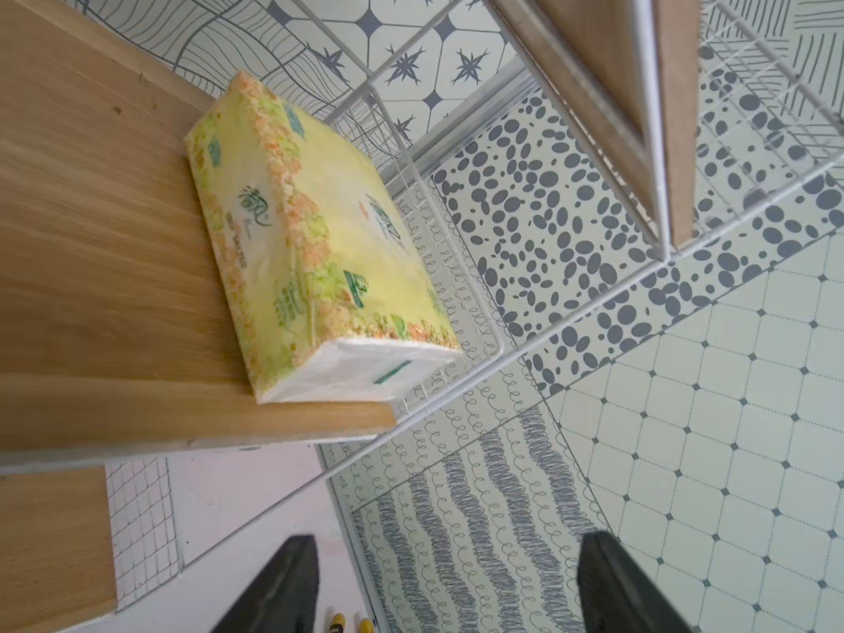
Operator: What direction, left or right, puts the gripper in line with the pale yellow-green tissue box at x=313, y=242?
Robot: Going by the photo, left.
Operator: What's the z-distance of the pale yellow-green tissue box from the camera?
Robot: The camera is 16.0 cm from the pale yellow-green tissue box.
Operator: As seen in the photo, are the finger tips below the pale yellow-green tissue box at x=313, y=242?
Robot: Yes.
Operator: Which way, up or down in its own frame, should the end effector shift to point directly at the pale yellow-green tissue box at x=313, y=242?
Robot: For pointing at the pale yellow-green tissue box at x=313, y=242, the required vertical shift in the gripper's frame is up.
